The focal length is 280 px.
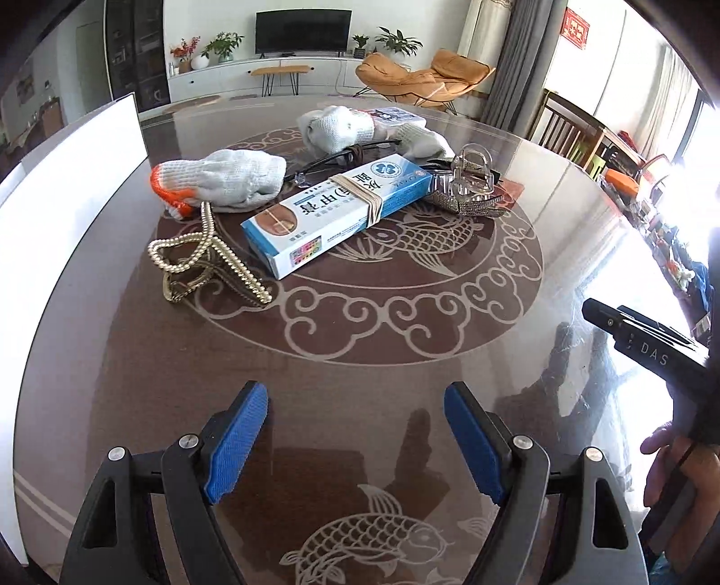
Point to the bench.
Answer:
[281,70]

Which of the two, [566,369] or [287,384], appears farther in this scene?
[566,369]

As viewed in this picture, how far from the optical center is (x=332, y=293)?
0.16m

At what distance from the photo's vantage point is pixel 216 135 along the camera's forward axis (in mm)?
287

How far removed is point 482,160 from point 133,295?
0.28 meters

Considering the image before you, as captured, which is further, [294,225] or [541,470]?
[294,225]

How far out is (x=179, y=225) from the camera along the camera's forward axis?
18.5cm

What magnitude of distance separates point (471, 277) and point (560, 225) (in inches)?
8.14

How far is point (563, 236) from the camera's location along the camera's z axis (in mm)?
248

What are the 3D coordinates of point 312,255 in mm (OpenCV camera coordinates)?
(-25, -35, 170)

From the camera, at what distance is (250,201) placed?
18.4 centimetres

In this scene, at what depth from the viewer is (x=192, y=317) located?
145 millimetres

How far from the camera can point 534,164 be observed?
374mm

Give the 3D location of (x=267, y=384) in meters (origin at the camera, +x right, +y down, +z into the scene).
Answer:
(-0.042, 0.036, 0.131)

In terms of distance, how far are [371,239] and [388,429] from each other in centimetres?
12.9

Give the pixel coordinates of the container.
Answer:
[67, 189]

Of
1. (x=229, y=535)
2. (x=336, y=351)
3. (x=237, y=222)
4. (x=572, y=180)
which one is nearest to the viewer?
(x=229, y=535)

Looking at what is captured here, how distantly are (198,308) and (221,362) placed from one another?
4.0cm

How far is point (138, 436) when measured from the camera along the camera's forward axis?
103mm
